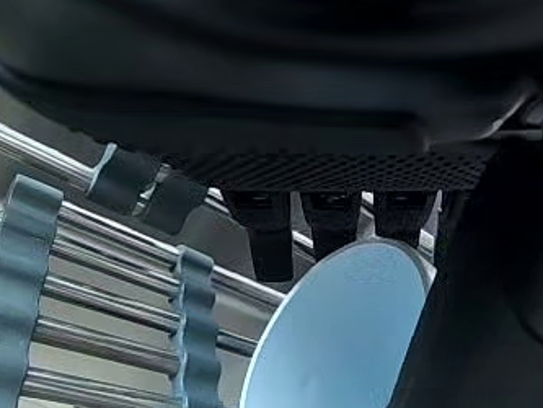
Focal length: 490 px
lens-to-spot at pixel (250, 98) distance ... 2.3 inches
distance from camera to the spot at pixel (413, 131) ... 2.4 inches
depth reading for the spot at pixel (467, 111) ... 2.2 inches
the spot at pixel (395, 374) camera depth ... 5.2 inches
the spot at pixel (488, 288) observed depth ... 2.4 inches
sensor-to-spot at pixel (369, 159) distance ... 3.1 inches
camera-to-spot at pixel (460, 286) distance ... 2.6 inches
